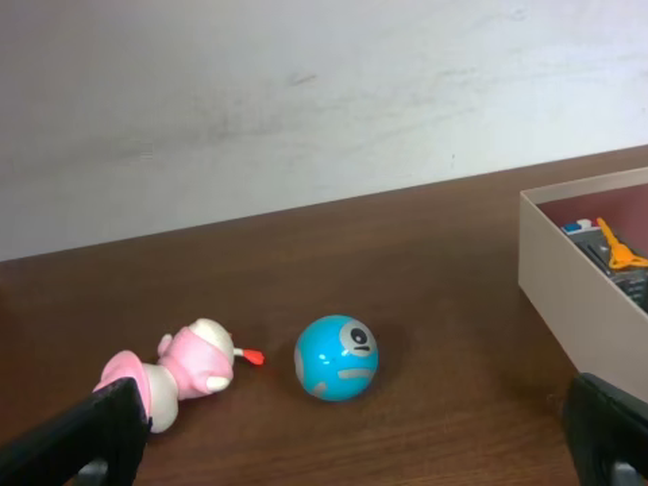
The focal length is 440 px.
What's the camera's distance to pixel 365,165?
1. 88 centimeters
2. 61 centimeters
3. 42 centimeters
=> 2.
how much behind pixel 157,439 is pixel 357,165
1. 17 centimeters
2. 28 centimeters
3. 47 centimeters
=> 2.
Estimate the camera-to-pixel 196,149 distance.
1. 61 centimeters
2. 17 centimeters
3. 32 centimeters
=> 1.
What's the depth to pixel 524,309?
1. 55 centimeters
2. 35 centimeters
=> 2.
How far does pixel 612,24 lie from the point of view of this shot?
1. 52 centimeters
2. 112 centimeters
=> 1.
